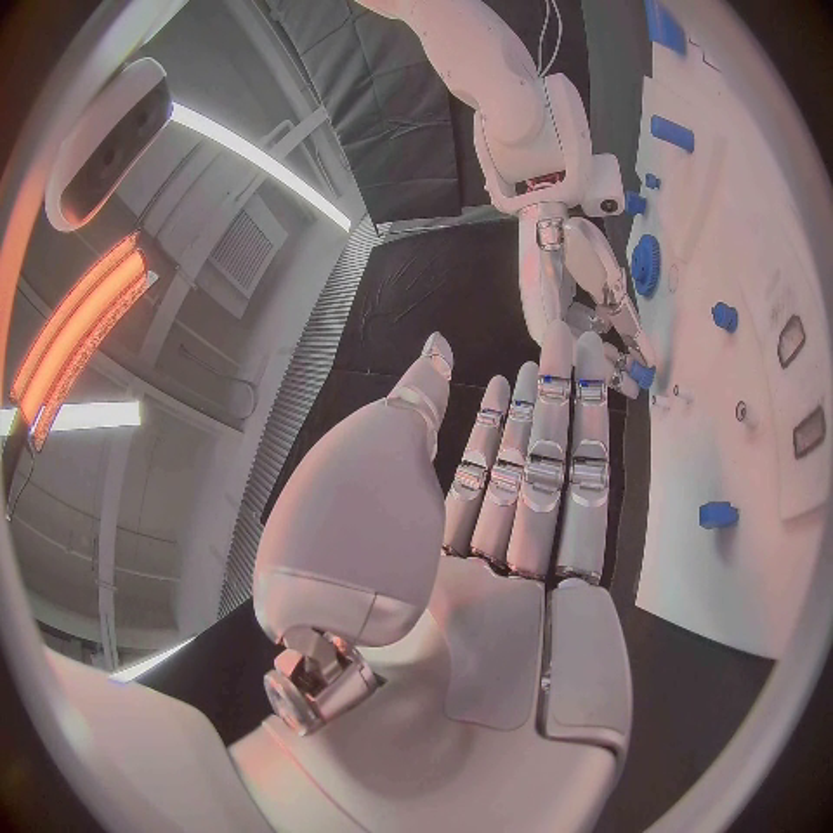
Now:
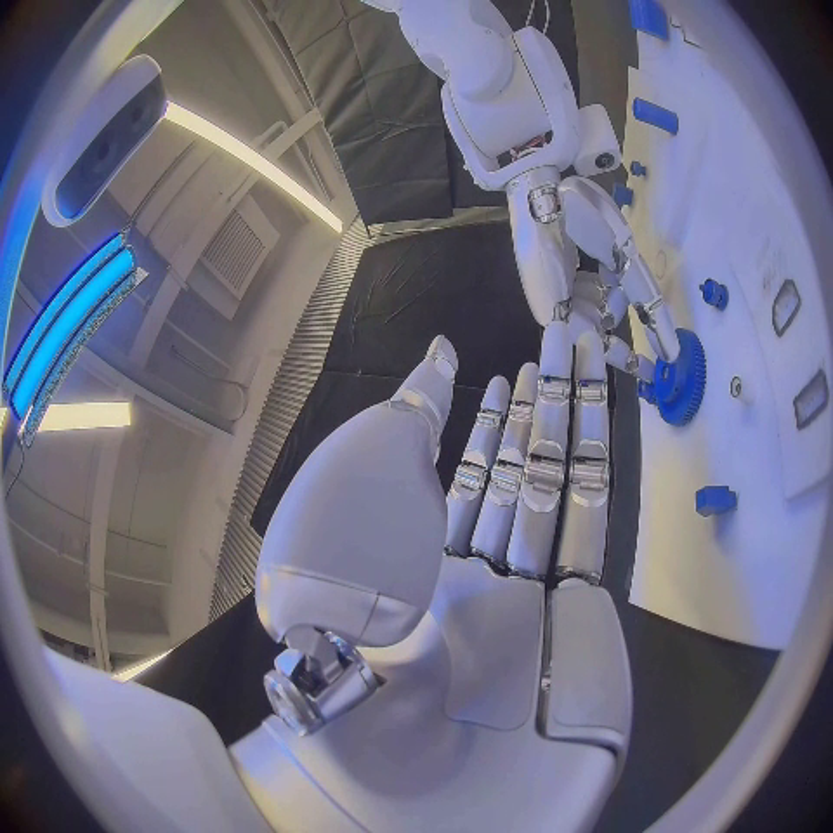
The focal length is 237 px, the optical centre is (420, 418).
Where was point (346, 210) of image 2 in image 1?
[354, 209]
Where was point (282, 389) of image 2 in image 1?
[291, 387]
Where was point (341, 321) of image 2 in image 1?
[350, 320]
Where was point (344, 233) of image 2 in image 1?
[352, 231]
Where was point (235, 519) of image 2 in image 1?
[245, 516]
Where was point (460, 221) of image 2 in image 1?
[469, 219]
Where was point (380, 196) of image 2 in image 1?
[389, 195]
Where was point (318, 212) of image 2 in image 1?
[326, 210]
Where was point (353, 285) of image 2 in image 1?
[362, 284]
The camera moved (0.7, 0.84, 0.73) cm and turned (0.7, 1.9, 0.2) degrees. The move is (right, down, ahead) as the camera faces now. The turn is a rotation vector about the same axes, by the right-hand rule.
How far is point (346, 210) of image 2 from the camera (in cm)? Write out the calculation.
In image 1: (354, 209)
Lens distortion: too large to triangulate
Estimated depth ≈ 189.8 cm
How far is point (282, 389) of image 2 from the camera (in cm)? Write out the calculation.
In image 1: (291, 387)
Lens distortion: too large to triangulate
Estimated depth ≈ 136.6 cm
